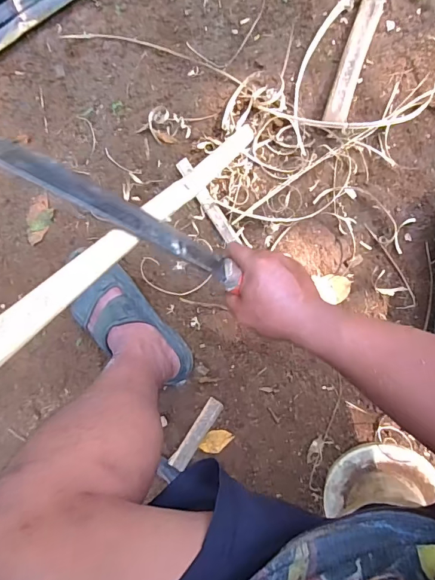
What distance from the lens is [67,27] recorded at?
750 millimetres

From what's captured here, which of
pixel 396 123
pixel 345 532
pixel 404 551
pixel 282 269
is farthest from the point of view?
pixel 396 123

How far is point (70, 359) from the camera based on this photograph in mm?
813

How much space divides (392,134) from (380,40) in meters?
0.154

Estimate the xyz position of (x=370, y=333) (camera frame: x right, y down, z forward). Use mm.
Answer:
(141, 40, 369)

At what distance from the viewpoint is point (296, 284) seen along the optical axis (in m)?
0.422

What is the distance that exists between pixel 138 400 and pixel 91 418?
0.080m

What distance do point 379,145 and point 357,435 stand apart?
0.489m

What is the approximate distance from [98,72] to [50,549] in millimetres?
735

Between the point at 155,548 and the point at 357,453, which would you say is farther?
the point at 357,453

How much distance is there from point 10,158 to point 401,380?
1.215ft

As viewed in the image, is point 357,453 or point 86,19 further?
point 86,19

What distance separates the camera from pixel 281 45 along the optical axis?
0.670 meters

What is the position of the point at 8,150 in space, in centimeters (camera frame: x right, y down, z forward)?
(-17.1, -11.5, 34.8)

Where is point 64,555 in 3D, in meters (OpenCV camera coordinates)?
(-0.110, 0.193, 0.317)

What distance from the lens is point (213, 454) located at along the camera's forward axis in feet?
2.447

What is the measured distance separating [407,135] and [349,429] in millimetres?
502

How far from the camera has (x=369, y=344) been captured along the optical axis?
365mm

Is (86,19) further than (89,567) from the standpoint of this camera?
Yes

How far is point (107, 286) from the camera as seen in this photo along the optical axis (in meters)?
0.713

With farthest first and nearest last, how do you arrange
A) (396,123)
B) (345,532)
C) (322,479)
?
(322,479), (396,123), (345,532)

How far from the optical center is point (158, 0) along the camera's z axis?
2.374ft

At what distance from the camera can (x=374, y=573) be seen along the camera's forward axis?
0.249m
